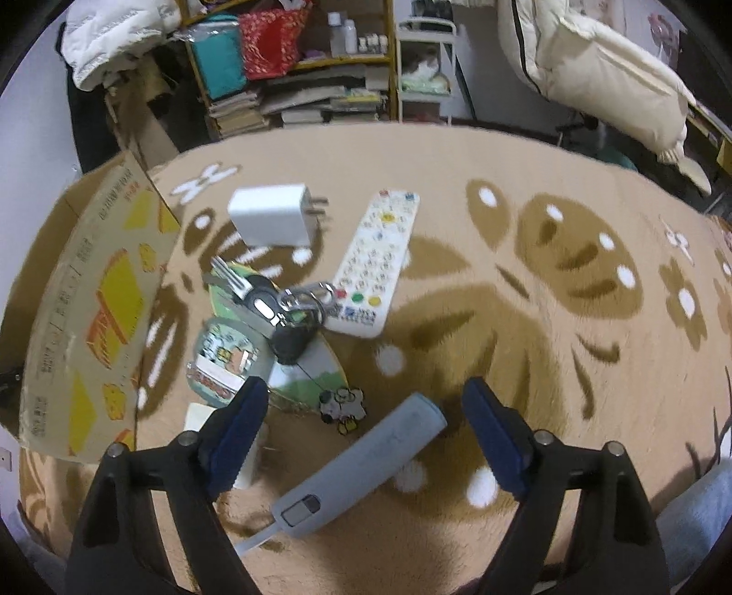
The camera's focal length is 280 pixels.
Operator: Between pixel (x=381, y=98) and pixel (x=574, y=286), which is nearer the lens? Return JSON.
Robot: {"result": "pixel (x=574, y=286)"}
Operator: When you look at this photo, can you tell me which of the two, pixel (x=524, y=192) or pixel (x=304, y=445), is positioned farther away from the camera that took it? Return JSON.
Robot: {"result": "pixel (x=524, y=192)"}
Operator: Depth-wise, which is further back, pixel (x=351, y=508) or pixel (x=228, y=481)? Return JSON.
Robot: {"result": "pixel (x=351, y=508)"}
